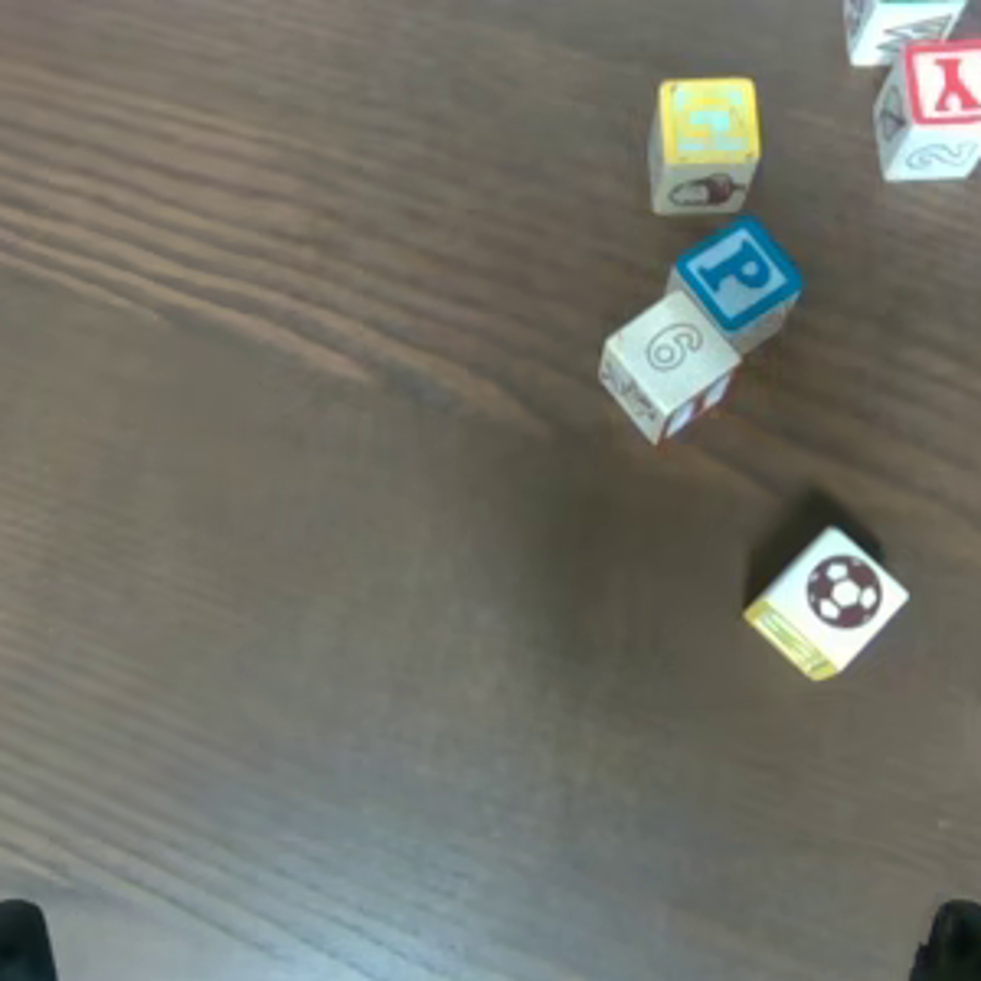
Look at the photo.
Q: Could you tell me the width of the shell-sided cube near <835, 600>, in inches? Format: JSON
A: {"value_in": 1.4}
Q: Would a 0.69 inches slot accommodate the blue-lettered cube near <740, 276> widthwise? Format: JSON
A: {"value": false}
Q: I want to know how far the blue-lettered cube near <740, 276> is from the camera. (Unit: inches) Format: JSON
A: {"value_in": 12.8}
